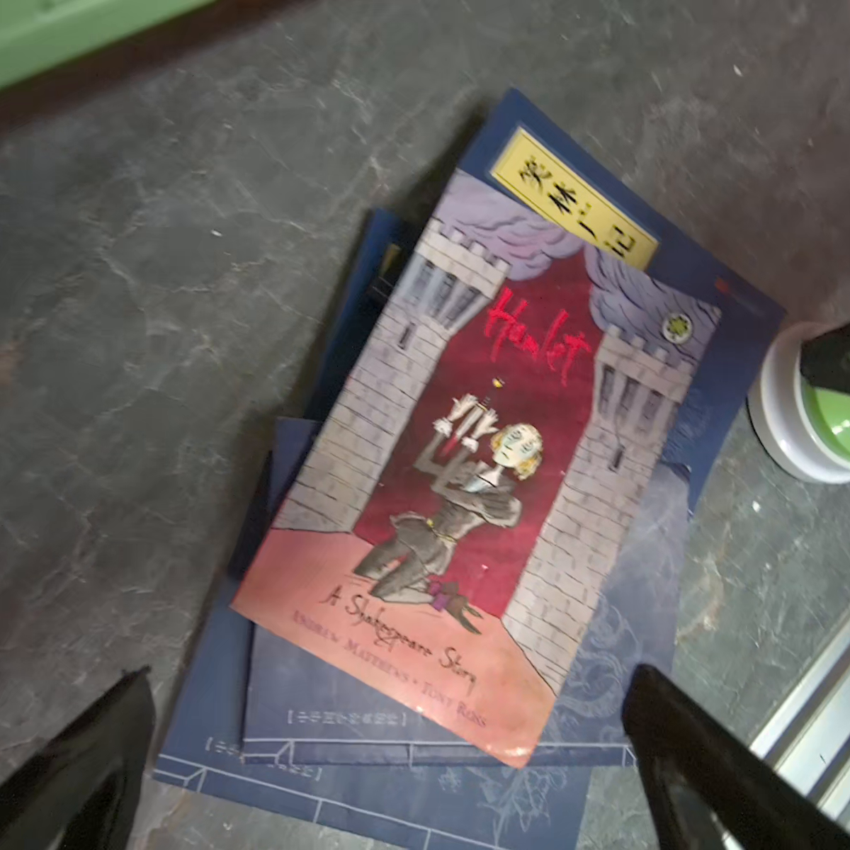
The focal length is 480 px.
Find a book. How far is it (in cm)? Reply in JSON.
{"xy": [430, 571], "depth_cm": 19.4}
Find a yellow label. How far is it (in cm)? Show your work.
Pixel: (534, 175)
Endpoints: (504, 149), (645, 267)
Size in the image = √((645 − 504)² + (267 − 149)²) = 184 px
True size ≈ 9.3 cm
Distance = focal length × true size / size in the image = 480 × 9.3 / 184 = 24.3 cm
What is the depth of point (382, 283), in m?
0.22
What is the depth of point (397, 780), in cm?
20.2
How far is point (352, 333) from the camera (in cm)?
22.4
